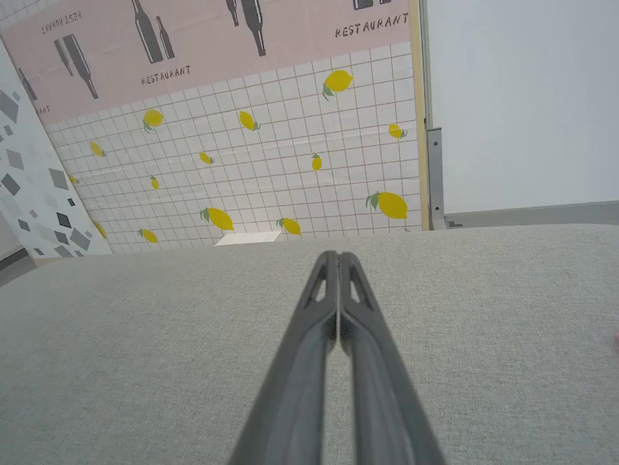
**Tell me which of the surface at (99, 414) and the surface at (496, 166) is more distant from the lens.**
surface at (496, 166)

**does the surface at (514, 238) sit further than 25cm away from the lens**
Yes

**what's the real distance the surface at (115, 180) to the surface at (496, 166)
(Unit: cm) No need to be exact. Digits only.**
120

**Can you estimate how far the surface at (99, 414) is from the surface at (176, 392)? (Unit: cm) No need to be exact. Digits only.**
6

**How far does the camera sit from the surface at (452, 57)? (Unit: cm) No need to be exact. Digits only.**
80

